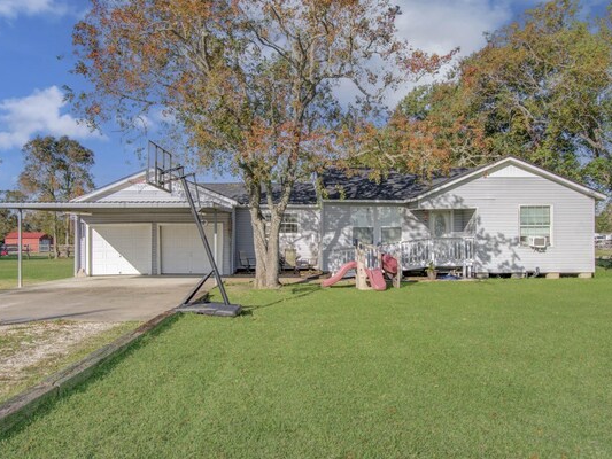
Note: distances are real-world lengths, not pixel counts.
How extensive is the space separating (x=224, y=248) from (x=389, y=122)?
27.3 feet

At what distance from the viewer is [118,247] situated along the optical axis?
1905 centimetres

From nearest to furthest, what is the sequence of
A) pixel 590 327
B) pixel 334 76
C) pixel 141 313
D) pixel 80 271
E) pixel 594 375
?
pixel 594 375 < pixel 590 327 < pixel 141 313 < pixel 334 76 < pixel 80 271

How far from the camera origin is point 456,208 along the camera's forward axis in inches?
662

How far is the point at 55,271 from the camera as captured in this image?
2247 centimetres

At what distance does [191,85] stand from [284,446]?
36.4 ft

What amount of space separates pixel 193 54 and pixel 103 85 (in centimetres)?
263

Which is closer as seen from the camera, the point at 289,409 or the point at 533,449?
the point at 533,449

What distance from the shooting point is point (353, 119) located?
1427 cm

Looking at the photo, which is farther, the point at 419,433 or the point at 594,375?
the point at 594,375

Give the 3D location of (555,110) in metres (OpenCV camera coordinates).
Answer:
(11.56, -5.51, 21.50)

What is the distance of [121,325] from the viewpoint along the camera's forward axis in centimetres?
800

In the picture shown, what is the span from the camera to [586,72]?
19.8m

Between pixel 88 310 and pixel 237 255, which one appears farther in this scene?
pixel 237 255

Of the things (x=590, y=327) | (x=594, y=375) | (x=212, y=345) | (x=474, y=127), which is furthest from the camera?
(x=474, y=127)

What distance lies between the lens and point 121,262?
19.0m

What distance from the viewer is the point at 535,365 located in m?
5.33

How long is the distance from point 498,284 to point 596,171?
9277 mm

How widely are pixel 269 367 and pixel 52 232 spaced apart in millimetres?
48468

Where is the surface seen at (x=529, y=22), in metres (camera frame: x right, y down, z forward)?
(10.82, -10.02, 22.40)

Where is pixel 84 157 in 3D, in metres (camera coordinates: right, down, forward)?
(-20.87, -6.76, 43.49)

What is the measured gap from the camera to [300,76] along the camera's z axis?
13.1m

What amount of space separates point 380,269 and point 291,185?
3623mm
